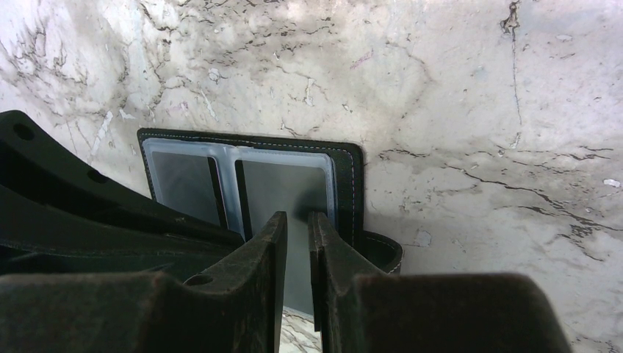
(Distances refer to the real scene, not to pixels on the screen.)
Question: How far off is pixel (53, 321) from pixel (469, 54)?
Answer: 11.9 centimetres

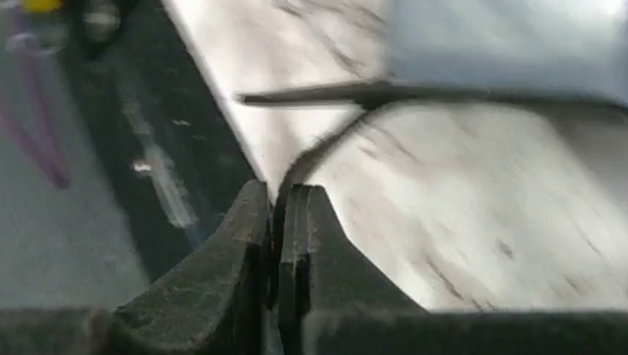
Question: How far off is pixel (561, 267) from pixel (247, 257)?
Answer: 15.5 centimetres

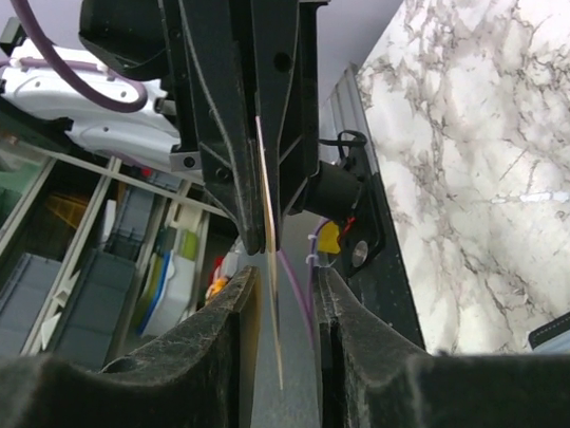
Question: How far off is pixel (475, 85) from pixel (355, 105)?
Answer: 26.5 centimetres

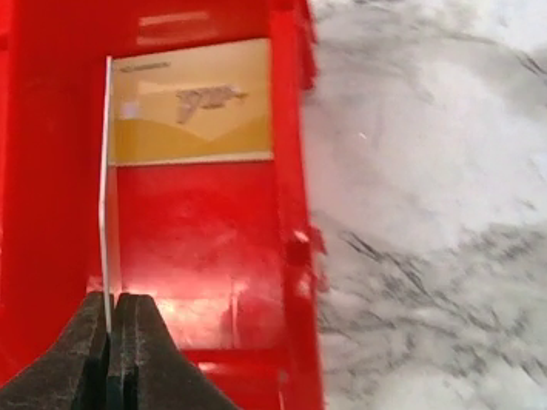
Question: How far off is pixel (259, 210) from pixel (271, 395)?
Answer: 8.6 centimetres

